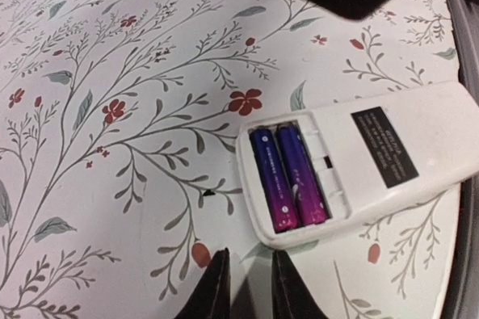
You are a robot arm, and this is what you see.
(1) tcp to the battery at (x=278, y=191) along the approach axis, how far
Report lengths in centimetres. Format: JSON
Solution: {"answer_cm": 1.7}
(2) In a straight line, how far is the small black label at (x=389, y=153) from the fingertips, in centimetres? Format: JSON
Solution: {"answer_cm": 6.9}
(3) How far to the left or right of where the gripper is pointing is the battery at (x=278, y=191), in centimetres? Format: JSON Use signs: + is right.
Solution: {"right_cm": 1.0}
